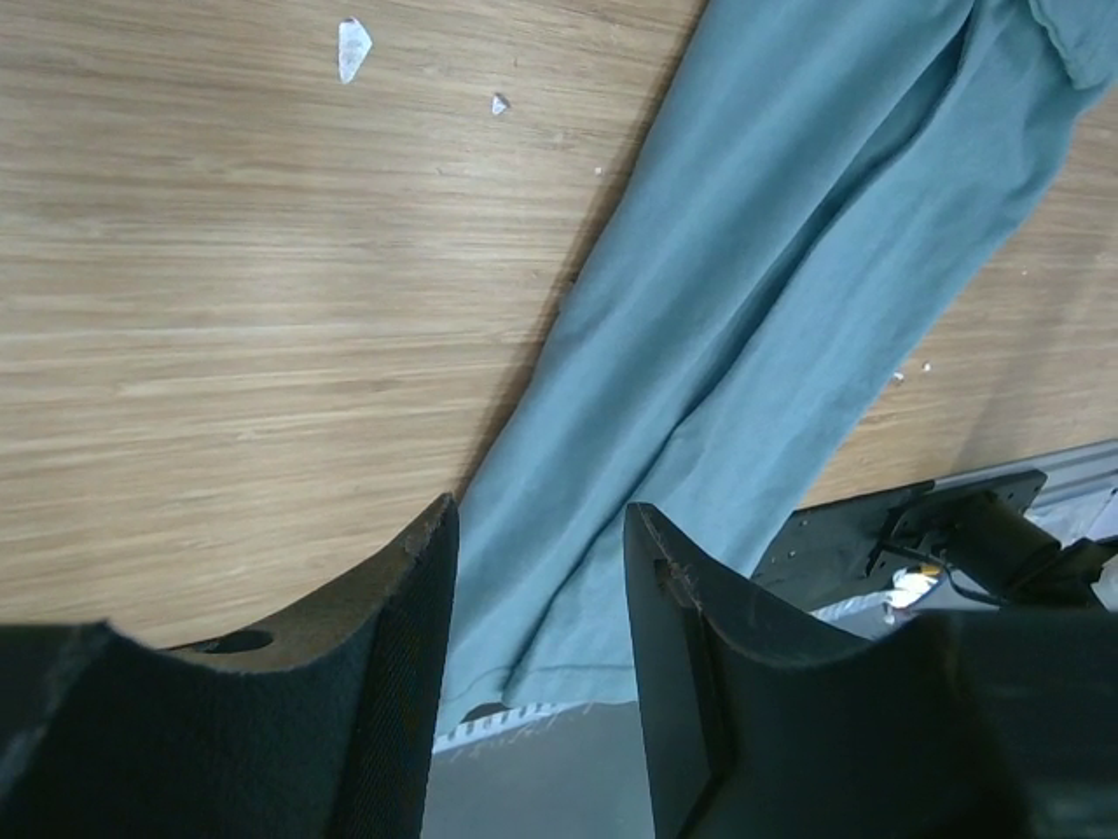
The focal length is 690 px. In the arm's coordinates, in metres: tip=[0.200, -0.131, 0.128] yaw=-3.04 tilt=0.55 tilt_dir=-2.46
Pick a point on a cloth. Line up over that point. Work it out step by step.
Cloth: pixel (844, 156)
Going straight down, the gripper lands at: (391, 305)
Gap right in the image ≈ 0.183 m
Gap up in the image ≈ 0.037 m
Image right, in the arm's axes = (cos(yaw), sin(yaw)) = (cos(-3.04), sin(-3.04)) = (-0.995, -0.101)
Image up, in the arm's axes = (-sin(yaw), cos(yaw)) = (0.101, -0.995)
Move = gap right * image right + gap up * image up = 0.183 * (-0.995, -0.101) + 0.037 * (0.101, -0.995) = (-0.178, -0.055) m
Target = tip + move = (0.200, -0.131) + (-0.178, -0.055) = (0.022, -0.186) m
Length of the move = sqrt((-0.178)^2 + (-0.055)^2) = 0.186 m
Lined up before the move (within 0.02 m)? 0.186 >= 0.02, so no
